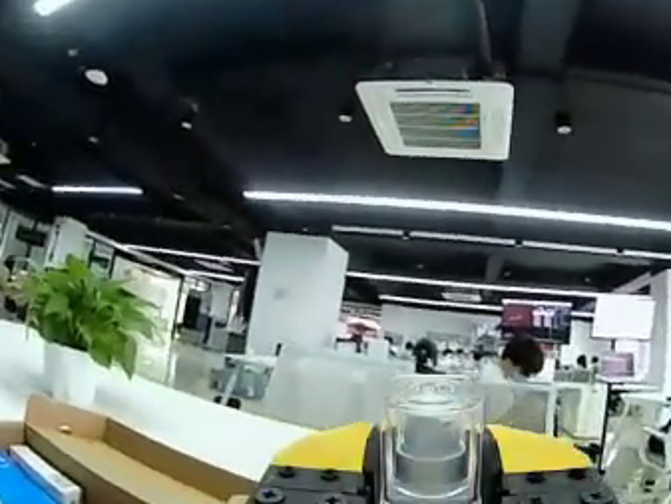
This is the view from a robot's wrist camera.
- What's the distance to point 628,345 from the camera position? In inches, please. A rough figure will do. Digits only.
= 110
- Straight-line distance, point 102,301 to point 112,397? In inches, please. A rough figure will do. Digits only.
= 12
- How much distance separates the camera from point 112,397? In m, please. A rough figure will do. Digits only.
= 0.95
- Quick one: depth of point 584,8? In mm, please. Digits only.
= 1619
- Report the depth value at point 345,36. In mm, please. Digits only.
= 2260
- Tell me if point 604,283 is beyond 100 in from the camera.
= yes
